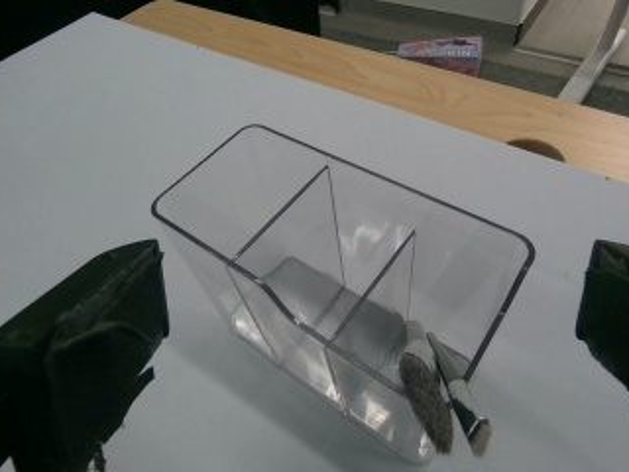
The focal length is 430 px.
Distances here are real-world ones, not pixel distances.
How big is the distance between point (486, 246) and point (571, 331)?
0.360ft

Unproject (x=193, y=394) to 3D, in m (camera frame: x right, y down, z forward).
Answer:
(-0.062, 0.081, 0.221)

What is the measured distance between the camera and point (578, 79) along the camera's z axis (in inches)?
50.81

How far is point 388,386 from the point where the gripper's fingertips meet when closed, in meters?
0.040

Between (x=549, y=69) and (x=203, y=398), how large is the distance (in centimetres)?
159.1

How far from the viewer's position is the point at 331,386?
176mm

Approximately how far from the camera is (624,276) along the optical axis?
2.93 inches

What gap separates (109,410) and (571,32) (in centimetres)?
188.0

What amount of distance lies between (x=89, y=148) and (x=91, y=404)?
1.149 feet

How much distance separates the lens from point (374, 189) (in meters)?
0.165

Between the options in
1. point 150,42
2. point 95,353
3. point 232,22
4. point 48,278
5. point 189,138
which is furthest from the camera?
point 232,22

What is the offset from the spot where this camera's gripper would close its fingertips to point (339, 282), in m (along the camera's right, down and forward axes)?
(0.001, 0.018, 0.132)

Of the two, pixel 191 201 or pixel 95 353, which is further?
pixel 191 201

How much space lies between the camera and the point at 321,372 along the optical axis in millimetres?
169

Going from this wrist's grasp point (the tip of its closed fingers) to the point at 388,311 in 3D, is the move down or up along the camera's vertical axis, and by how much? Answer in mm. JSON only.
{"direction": "down", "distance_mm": 24}

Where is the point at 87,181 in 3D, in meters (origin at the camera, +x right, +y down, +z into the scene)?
(-0.176, -0.042, 0.337)

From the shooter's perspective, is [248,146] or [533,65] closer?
[248,146]

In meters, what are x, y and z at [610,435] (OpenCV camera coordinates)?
(0.132, 0.089, 0.184)

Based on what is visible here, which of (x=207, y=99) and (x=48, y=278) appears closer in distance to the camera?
(x=48, y=278)

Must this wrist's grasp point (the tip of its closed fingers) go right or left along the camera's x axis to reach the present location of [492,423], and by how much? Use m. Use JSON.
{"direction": "right", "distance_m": 0.069}

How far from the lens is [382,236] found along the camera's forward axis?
0.186 metres

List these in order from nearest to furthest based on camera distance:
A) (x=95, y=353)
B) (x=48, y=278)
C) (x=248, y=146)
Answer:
1. (x=95, y=353)
2. (x=248, y=146)
3. (x=48, y=278)

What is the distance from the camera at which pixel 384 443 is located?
19.4 centimetres

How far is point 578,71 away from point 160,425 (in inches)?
61.38

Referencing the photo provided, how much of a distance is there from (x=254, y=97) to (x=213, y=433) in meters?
0.279

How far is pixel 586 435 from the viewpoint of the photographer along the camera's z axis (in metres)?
0.185

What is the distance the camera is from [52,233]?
307mm
